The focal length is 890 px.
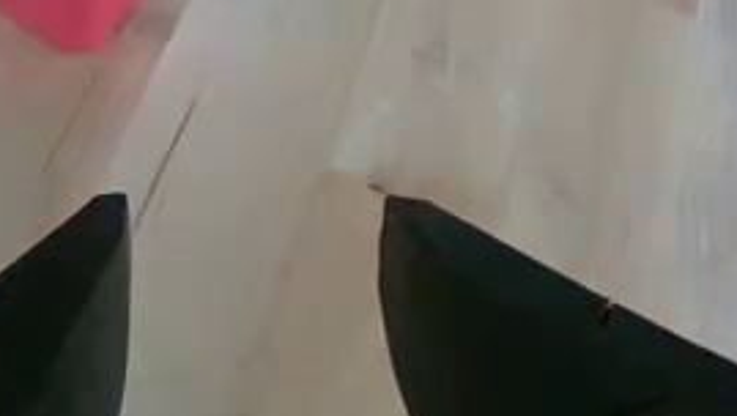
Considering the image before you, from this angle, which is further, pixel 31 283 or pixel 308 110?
pixel 308 110

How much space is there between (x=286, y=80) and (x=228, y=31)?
0.062 feet

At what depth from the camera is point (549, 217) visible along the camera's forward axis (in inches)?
9.02

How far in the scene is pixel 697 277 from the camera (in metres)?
0.24

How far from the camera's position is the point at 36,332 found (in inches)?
2.69

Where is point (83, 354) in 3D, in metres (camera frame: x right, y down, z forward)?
(-0.024, 0.012, 0.074)

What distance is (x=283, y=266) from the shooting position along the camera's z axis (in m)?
0.20

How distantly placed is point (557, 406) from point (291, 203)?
0.14 meters

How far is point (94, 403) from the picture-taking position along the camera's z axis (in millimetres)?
80

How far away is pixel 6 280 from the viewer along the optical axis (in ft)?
0.25

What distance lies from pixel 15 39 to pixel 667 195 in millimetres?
166

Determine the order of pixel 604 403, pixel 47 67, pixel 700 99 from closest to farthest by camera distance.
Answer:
pixel 604 403 < pixel 47 67 < pixel 700 99

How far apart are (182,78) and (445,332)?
0.13m

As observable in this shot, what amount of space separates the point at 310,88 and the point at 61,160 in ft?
0.21

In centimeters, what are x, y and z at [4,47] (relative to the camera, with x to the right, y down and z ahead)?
(-8.3, -3.6, 19.2)

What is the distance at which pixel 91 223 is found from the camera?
9.4cm

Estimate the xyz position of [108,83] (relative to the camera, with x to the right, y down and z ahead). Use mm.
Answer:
(-60, -28, 199)

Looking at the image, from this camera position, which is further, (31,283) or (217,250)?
(217,250)

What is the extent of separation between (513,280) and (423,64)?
150 millimetres

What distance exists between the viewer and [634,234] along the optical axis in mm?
236

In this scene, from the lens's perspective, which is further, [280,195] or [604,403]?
[280,195]

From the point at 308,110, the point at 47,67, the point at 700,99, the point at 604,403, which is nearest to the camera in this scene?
the point at 604,403

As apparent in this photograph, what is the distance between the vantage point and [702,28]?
27.1 cm
